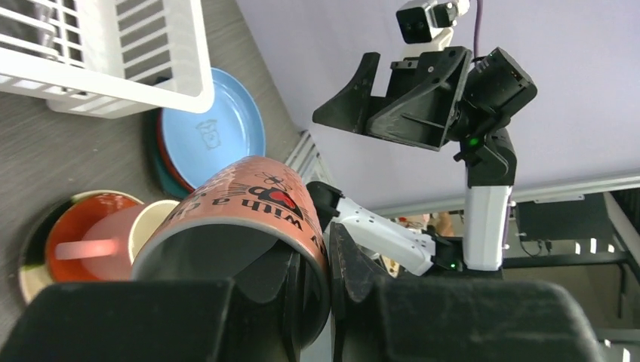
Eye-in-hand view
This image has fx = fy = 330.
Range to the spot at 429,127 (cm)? 32 cm
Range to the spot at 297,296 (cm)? 9 cm
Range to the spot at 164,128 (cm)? 42 cm
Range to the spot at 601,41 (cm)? 58 cm
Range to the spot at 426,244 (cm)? 58 cm
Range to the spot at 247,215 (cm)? 10 cm
